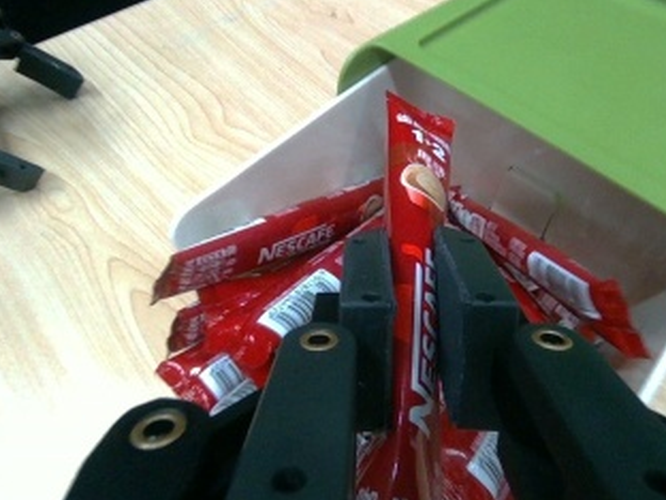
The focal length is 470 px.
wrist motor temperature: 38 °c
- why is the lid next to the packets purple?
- it's green, not purple
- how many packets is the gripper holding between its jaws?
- the gripper is holding one packet.
- Of the white tray at 263,189 and pixel 496,189, which lies nearer to the camera?
- the white tray at 263,189
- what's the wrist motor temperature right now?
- 38 °c
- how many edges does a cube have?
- 12 edges
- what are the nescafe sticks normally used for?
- making instant coffee
